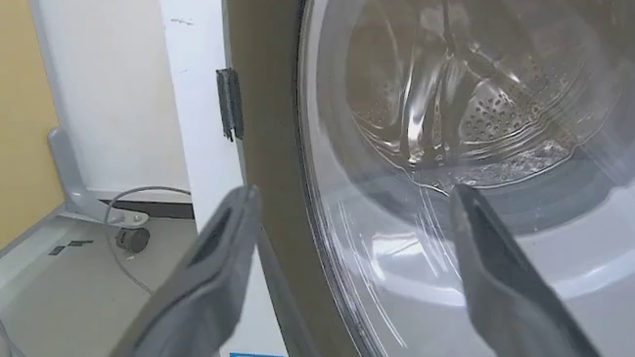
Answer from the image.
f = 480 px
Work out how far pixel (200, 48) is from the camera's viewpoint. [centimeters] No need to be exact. It's about 43 cm away.
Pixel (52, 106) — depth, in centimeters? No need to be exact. Maybe 107 cm.
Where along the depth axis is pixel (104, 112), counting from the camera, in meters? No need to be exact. It's about 1.10 m away.
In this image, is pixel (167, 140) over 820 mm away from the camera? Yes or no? yes
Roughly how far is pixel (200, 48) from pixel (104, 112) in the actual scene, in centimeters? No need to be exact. approx 76 cm
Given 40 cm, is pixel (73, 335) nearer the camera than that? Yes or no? no
